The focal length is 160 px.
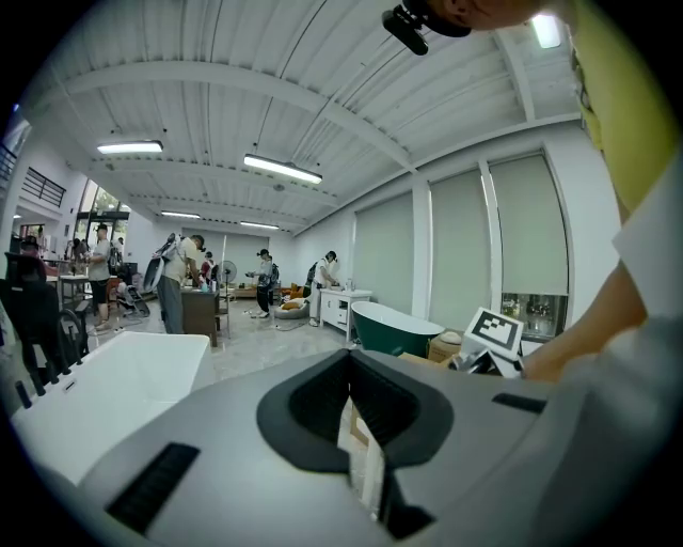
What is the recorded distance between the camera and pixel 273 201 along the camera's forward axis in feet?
12.366

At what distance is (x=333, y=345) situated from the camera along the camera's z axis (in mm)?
2341

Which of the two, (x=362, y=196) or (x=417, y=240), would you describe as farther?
(x=362, y=196)

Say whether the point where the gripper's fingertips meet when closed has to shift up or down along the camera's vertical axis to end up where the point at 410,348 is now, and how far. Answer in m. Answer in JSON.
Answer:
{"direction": "down", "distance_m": 0.747}

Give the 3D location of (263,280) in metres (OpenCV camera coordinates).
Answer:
(-1.867, 0.171, 3.410)

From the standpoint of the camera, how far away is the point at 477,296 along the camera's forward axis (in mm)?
1620

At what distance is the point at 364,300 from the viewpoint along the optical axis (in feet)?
9.254

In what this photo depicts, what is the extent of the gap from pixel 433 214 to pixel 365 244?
145.9 cm

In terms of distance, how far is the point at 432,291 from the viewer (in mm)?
2105

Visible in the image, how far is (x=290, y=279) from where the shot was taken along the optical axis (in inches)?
216.05

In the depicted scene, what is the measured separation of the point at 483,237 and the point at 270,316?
4.308 meters

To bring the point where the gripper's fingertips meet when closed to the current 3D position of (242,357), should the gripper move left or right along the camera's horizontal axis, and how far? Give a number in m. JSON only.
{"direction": "left", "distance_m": 1.268}

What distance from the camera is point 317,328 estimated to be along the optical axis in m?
3.125

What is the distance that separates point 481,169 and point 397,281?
6.608ft

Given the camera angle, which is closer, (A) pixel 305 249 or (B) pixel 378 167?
(B) pixel 378 167

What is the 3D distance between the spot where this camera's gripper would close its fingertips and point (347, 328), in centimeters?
265.8

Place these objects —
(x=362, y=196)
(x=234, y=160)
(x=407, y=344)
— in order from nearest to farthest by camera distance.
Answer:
1. (x=407, y=344)
2. (x=234, y=160)
3. (x=362, y=196)

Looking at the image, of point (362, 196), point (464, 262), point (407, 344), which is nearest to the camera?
point (407, 344)

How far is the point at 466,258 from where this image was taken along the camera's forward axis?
1.753 meters

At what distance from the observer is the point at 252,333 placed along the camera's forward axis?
244.2 centimetres

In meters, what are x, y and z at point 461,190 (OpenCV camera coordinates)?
(1.584, -1.125, 1.783)

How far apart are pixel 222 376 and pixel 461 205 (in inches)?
134.61

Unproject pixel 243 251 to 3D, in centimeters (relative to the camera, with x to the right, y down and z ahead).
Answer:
(-335.7, -70.4, 478.4)

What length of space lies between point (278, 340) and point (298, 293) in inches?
94.51

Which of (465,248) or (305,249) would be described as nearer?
(465,248)

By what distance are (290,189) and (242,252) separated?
10.188 ft

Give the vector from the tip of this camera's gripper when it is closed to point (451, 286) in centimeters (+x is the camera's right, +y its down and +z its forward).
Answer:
(139.0, 13.1, 178.4)
